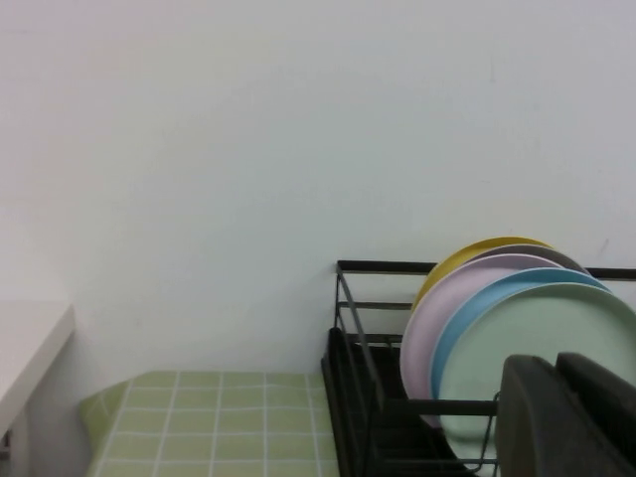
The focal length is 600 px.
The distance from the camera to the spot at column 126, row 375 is 772 mm.
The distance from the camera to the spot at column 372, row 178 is 726 mm.
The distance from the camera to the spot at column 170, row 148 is 689 mm.
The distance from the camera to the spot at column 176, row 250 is 730 mm.
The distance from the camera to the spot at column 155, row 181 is 700 mm.
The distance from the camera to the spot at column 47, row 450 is 787 mm.
